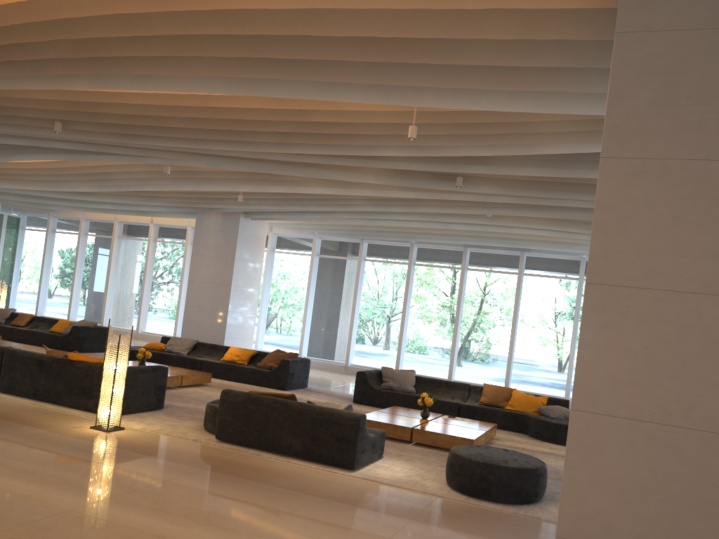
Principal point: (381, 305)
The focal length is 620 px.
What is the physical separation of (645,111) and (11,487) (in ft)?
16.0

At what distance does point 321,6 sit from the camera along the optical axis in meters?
4.68

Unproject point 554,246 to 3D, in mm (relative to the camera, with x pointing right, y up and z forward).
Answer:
(3844, 1304, 13814)

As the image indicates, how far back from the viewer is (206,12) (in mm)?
5216

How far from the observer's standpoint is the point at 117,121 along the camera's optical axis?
26.7 feet

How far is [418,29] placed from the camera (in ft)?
15.7

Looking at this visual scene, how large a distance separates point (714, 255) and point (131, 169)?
11247 mm

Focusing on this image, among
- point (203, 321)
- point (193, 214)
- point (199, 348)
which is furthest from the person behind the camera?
point (193, 214)

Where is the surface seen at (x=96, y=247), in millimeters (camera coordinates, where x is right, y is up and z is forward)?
(-8962, 1829, 19613)

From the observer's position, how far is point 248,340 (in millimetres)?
15581

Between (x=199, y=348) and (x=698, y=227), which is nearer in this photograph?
(x=698, y=227)

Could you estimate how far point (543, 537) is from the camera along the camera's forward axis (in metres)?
4.96

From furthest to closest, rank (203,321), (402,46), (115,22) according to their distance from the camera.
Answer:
(203,321)
(115,22)
(402,46)

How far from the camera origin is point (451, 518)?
5153 millimetres

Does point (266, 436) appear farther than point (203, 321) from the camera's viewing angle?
No

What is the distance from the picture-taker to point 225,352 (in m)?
12.7

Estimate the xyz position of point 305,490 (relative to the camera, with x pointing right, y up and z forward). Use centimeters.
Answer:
(-65, -161, 541)

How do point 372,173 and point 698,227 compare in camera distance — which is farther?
point 372,173

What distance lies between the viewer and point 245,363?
12095mm

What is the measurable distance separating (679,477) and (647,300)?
831 mm

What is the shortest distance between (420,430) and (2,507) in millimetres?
4776

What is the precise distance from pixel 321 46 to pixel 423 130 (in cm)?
201

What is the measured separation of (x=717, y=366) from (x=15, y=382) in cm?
797
